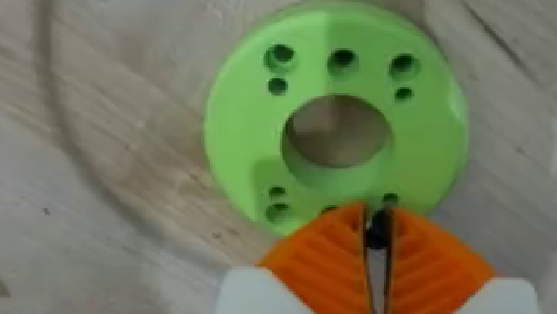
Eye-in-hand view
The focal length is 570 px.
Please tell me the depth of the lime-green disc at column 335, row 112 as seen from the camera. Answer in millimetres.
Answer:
around 204 mm
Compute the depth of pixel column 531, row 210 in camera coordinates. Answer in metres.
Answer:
around 0.217 m
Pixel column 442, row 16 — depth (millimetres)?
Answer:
around 186 mm
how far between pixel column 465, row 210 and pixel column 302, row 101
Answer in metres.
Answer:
around 0.086 m
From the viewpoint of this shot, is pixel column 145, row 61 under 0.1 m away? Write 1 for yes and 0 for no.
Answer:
0
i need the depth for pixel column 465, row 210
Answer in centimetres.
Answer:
around 22.0 cm
